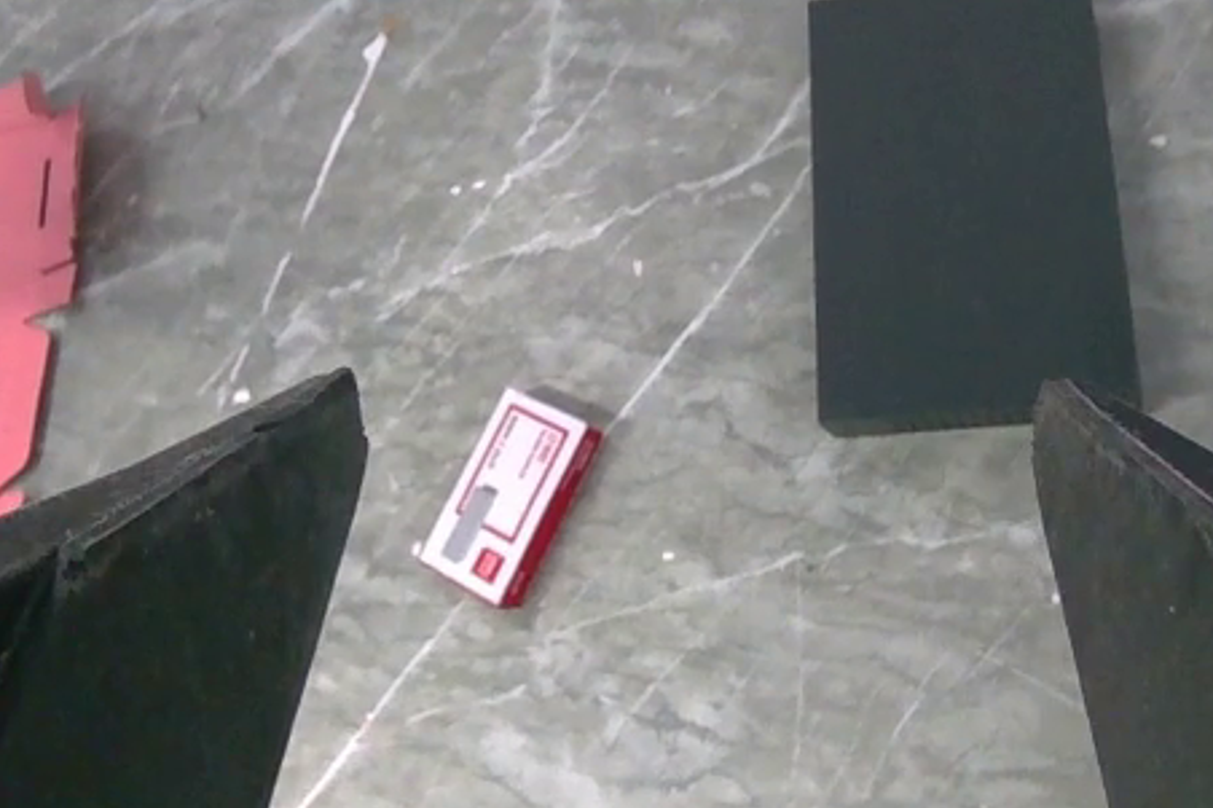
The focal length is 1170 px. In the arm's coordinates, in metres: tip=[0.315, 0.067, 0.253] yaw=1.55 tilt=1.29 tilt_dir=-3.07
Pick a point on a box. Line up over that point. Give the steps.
Box: pixel (489, 540)
Spot straight below the gripper: (970, 612)
Offset right in the image ≈ -0.161 m
Offset up in the image ≈ 0.028 m
Image right, in the arm's axes = (cos(yaw), sin(yaw)) = (cos(1.55), sin(1.55)) = (0.021, 1.000)
Image up, in the arm's axes = (-sin(yaw), cos(yaw)) = (-1.000, 0.021)
Move = offset right * image right + offset up * image up = -0.161 * (0.021, 1.000) + 0.028 * (-1.000, 0.021) = (-0.031, -0.160) m
Goal = tip + move = (0.315, 0.067) + (-0.031, -0.160) = (0.284, -0.093) m
Length of the move = sqrt((-0.031)^2 + (-0.160)^2) = 0.163 m
Lined up before the move (within 0.02 m)? 0.163 >= 0.02, so no
